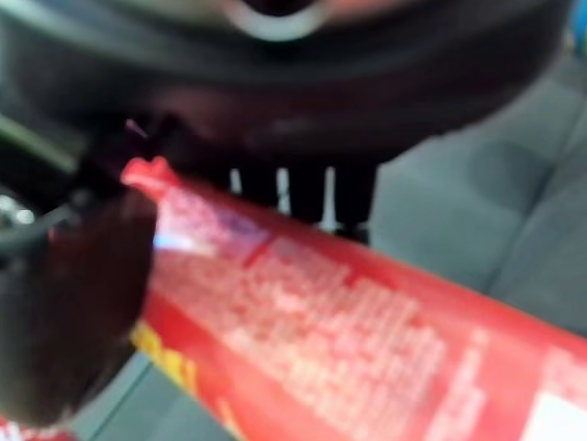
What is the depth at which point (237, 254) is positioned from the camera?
0.090 m

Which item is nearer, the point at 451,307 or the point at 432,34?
the point at 432,34

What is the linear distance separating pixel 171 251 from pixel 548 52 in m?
0.095

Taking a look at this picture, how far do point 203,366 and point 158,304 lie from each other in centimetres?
2.2

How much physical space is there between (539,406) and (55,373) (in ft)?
0.368

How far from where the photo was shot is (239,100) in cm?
5.5

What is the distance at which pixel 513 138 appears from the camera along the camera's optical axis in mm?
331

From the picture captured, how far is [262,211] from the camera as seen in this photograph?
0.098 m

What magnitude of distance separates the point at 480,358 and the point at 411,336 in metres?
0.015

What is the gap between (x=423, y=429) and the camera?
0.062m

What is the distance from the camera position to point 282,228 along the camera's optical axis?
0.093 m

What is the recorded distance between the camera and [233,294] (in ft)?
0.276

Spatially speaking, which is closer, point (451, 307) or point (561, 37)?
point (561, 37)

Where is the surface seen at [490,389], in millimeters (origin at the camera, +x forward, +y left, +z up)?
(64, -41, -35)

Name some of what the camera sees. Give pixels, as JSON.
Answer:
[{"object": "red can", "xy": [363, 353]}]

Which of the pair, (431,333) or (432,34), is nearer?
(432,34)

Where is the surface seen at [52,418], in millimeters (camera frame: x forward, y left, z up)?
(84, 65, -54)

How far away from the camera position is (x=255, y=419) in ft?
0.240
